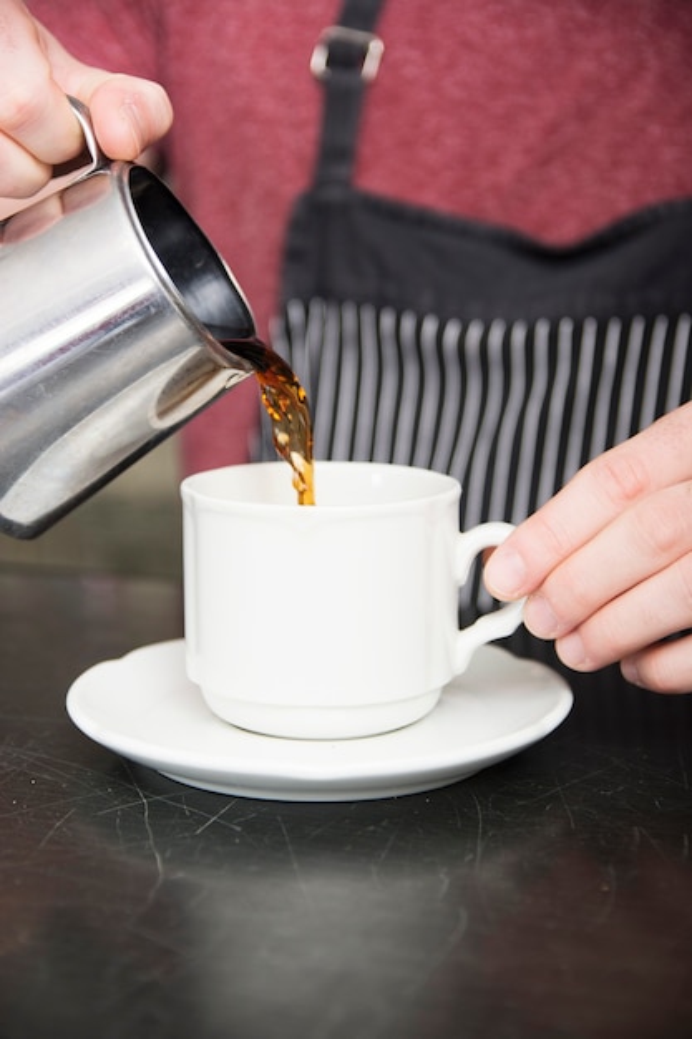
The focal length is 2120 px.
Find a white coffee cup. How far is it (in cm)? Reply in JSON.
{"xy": [327, 598], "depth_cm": 61.3}
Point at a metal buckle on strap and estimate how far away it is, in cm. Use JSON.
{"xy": [347, 52], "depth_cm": 86.3}
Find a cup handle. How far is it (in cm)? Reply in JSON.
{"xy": [490, 619], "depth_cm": 65.4}
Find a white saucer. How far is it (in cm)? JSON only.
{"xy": [316, 770], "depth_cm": 58.2}
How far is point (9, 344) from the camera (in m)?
0.629
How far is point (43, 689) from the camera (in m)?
0.711
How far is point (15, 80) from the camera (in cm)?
64.5
